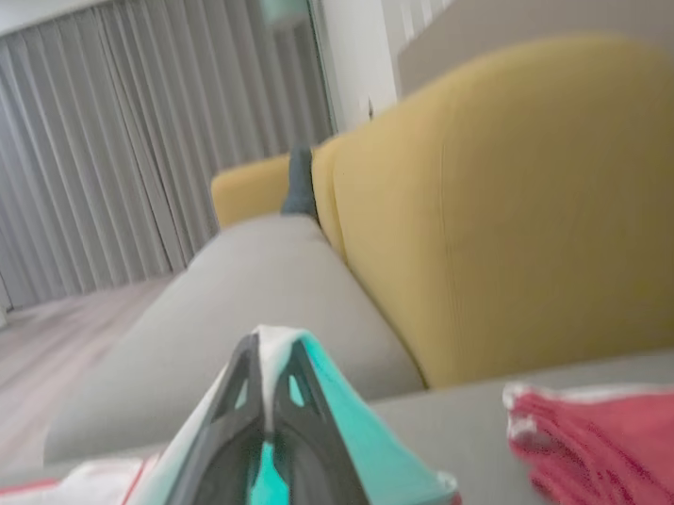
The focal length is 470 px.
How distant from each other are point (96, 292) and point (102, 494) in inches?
155.46

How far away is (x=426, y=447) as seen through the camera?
0.354 metres

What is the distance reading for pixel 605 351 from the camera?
57.0 cm

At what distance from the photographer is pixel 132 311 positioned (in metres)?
2.711

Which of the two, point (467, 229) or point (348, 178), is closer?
point (467, 229)

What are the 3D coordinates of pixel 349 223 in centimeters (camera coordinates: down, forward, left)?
(-7.6, 131.1, -3.0)

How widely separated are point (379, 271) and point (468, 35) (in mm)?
629

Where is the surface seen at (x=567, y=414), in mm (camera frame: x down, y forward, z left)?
(93, 278, -131)

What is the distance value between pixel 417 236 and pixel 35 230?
404.5cm

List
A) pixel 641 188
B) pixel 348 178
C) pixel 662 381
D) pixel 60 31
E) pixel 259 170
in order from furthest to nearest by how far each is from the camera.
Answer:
pixel 60 31, pixel 259 170, pixel 348 178, pixel 641 188, pixel 662 381

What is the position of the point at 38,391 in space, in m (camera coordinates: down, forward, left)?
(0.553, 1.668, 1.201)

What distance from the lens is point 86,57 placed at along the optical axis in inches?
138.95

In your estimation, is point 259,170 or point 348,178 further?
point 259,170

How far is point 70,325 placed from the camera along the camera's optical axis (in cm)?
270.9

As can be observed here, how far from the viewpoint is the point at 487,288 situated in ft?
1.807

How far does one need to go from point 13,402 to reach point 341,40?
2440 millimetres

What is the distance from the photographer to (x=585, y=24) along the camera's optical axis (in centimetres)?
75.5

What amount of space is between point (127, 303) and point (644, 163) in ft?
9.939

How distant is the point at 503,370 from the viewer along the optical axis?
56.8cm

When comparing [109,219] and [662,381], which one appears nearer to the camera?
[662,381]

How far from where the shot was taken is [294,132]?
12.474ft

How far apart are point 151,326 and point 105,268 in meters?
3.283

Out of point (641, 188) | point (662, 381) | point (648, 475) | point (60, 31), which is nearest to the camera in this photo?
point (648, 475)
